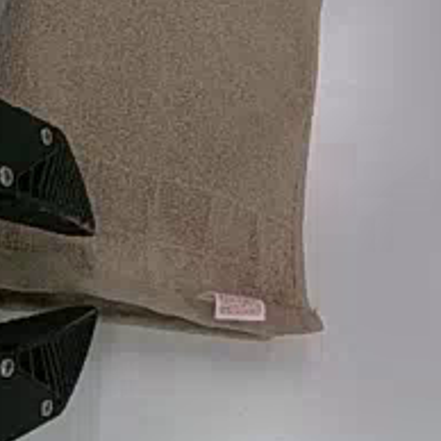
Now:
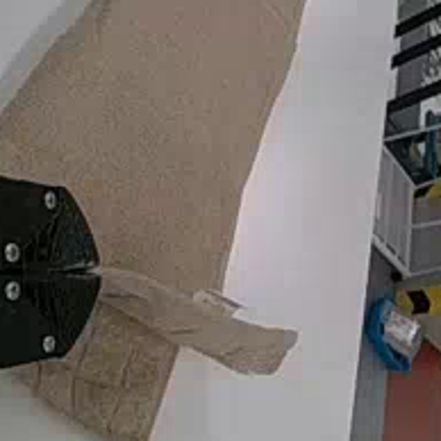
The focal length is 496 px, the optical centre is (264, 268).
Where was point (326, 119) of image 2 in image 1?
out of view
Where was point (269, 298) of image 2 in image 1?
[355, 154]
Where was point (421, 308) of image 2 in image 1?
out of view
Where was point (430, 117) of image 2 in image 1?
out of view
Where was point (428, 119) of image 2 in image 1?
out of view
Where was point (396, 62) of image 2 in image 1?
out of view
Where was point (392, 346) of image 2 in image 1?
out of view
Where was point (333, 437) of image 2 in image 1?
out of view
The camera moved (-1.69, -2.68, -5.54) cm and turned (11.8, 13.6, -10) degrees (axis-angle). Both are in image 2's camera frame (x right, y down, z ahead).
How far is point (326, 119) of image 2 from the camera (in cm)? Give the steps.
Match in image 1: out of view, so can't triangulate
Estimated depth ≈ 52.6 cm
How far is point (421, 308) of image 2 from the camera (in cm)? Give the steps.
Match in image 1: out of view, so can't triangulate
Estimated depth ≈ 238.1 cm
